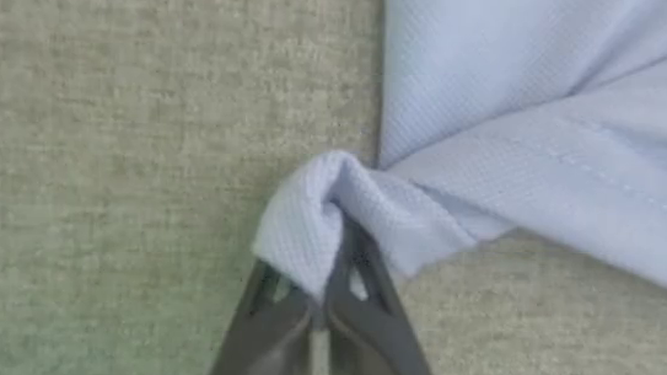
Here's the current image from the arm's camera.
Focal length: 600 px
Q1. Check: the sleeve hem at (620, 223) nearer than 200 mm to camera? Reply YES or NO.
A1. YES.

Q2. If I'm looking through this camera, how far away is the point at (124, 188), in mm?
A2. Roughly 94 mm.

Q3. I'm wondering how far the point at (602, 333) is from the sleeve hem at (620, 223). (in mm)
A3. Roughly 23 mm.

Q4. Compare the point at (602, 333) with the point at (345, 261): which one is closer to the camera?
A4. The point at (345, 261).

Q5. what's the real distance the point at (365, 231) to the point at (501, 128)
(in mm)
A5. Roughly 30 mm.

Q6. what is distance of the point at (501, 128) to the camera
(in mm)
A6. Roughly 105 mm.

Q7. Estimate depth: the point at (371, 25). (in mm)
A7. Roughly 102 mm.

